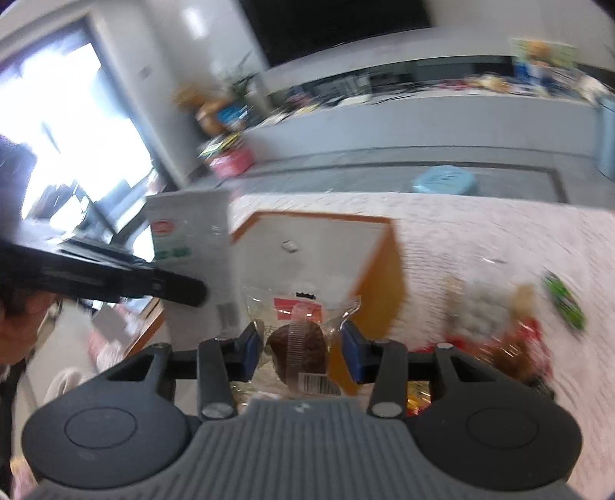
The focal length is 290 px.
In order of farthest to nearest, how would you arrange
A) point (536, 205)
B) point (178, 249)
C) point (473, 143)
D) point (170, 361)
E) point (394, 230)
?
point (473, 143) > point (536, 205) > point (394, 230) > point (178, 249) > point (170, 361)

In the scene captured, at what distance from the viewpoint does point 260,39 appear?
1.566 meters

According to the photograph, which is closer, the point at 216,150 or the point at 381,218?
the point at 381,218

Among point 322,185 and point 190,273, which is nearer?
point 190,273

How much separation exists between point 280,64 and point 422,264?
1.919m

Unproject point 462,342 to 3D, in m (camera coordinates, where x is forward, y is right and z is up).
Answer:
(0.233, 0.149, -0.078)

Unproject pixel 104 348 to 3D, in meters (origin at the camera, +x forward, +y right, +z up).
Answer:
(0.515, -0.446, -0.199)

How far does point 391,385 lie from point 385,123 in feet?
5.653

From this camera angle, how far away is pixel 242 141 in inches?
85.40

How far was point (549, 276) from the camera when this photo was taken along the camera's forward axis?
9.93 inches

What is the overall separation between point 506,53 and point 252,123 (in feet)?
6.257

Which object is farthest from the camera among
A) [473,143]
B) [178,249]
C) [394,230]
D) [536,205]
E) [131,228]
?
[131,228]

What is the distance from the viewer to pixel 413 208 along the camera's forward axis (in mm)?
472

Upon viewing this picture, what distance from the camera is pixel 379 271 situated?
0.891ft

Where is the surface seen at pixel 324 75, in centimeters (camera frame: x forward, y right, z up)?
(170.7, 15.1, 127.5)

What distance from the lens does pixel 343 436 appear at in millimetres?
47

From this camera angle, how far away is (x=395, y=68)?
145.3cm

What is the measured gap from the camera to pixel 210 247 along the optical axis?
0.197 metres

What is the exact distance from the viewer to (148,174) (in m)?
2.652

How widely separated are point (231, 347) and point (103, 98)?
10.556 ft

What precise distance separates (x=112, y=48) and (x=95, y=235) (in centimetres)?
183.9

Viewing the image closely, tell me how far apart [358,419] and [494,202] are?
1.598 ft

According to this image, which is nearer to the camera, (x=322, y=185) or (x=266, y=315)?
(x=266, y=315)
